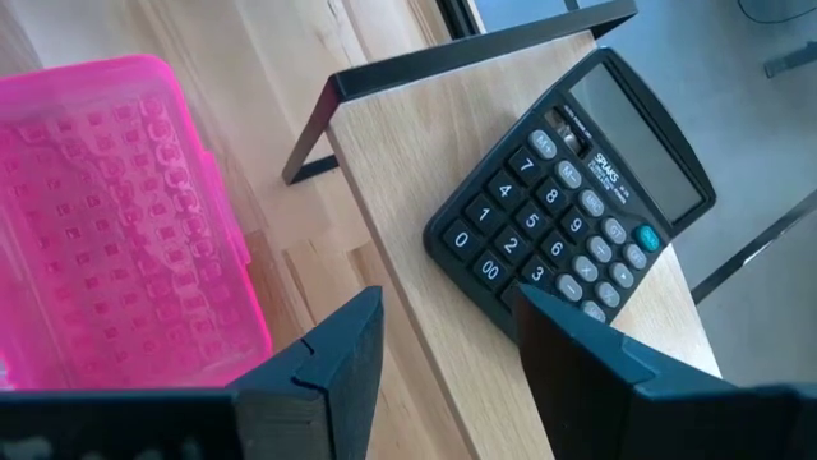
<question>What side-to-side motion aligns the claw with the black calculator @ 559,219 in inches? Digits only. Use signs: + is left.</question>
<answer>-2.6</answer>
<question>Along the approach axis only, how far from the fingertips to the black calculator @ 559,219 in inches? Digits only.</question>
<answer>4.4</answer>
